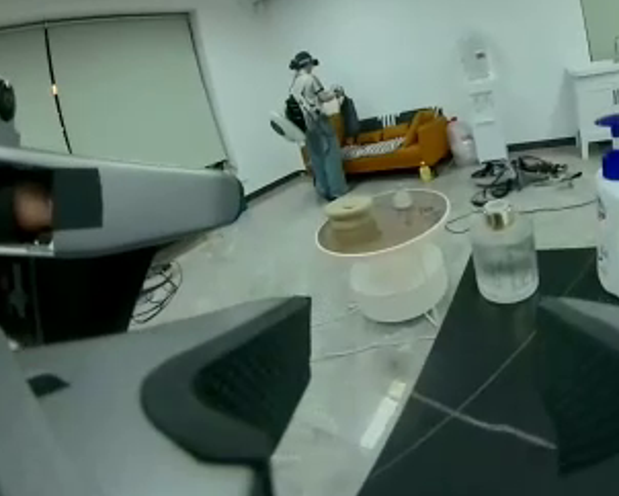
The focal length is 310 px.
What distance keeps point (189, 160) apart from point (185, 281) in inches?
67.22

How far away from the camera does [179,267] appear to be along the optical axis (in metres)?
2.770

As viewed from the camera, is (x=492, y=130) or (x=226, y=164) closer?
(x=492, y=130)

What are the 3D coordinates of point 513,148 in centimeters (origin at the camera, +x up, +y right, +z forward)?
(87.2, 190.5, 238.4)

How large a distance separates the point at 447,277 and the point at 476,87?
73.69 inches

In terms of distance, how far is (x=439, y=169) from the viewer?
2.694 m

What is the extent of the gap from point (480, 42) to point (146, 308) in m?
3.406

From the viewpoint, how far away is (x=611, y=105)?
136.9cm

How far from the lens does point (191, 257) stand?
2903 mm

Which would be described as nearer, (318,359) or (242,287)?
(318,359)

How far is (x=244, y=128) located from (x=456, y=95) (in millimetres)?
2564

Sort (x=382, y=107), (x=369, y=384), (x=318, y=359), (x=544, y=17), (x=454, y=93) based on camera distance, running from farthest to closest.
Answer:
(x=382, y=107)
(x=454, y=93)
(x=544, y=17)
(x=318, y=359)
(x=369, y=384)

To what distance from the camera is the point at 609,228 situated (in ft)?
0.591

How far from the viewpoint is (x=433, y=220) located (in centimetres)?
122.4

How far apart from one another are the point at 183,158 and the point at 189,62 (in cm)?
112.8

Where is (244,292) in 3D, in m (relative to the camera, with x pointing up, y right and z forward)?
(-0.272, -0.395, 2.044)

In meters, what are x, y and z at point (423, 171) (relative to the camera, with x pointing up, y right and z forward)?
(0.648, 0.973, 2.522)

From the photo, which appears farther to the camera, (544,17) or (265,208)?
(265,208)

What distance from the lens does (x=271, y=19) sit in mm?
3441

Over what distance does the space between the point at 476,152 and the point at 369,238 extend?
1.885m

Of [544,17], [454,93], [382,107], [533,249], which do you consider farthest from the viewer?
[382,107]

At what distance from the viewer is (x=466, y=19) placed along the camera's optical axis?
6.620ft

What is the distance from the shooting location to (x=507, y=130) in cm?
233.2
